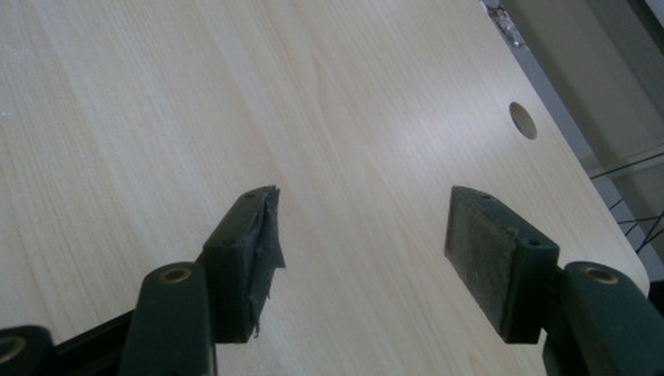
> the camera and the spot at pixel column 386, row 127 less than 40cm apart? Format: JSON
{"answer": true}
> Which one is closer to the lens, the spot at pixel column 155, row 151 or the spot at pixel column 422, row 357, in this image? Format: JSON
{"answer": "spot at pixel column 155, row 151"}
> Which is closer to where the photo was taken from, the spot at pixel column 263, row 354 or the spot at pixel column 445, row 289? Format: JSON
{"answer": "spot at pixel column 263, row 354"}
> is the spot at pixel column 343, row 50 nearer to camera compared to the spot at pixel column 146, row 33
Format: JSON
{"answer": false}
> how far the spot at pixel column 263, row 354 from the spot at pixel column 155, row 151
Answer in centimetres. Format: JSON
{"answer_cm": 11.1}
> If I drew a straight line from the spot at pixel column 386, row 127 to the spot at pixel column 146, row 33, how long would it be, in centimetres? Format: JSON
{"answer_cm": 16.8}
